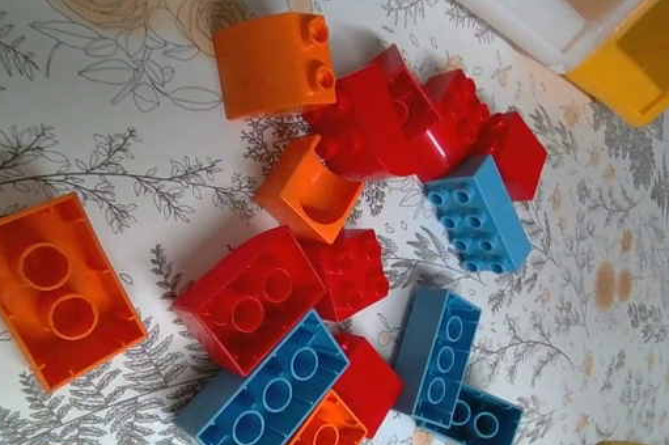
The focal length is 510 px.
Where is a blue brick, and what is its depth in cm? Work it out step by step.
Pixel: (473, 202)
Opposite edges: (450, 236), (512, 205)
Size in pixels = √((512 − 450)² + (236 − 205)²) = 69 px
Actual size ≈ 3.6 cm
Distance = focal length × actual size ÷ size in pixels = 510 × 3.6 ÷ 69 = 26.6 cm
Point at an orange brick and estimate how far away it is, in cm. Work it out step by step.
Pixel: (39, 261)
Opposite edges: (14, 215), (98, 365)
Size in pixels = √((98 − 14)² + (365 − 215)²) = 172 px
Actual size ≈ 4.7 cm
Distance = focal length × actual size ÷ size in pixels = 510 × 4.7 ÷ 172 = 13.9 cm
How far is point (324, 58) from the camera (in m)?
0.187
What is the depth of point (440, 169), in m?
0.255
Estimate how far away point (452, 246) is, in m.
0.286
